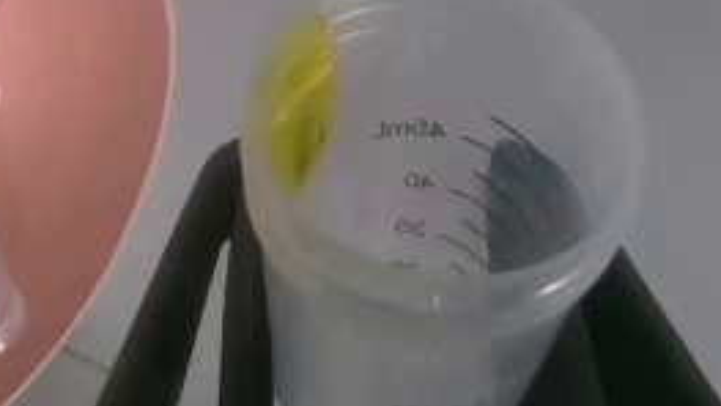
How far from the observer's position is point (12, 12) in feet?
0.807

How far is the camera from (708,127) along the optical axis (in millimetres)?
286

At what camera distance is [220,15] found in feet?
1.066

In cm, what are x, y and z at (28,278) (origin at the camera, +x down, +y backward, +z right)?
(2.4, -27.2, -10.4)

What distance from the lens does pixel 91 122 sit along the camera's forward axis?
276 mm

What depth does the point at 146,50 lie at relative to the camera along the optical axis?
10.36 inches

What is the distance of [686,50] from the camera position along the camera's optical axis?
0.913ft

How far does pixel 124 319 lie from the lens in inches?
15.96

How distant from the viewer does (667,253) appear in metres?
0.306

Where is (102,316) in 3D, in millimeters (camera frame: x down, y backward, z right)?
(53, -411, -121)

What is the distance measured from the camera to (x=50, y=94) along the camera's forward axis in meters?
0.269

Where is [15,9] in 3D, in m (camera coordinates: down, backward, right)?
(-0.054, -0.245, -0.097)
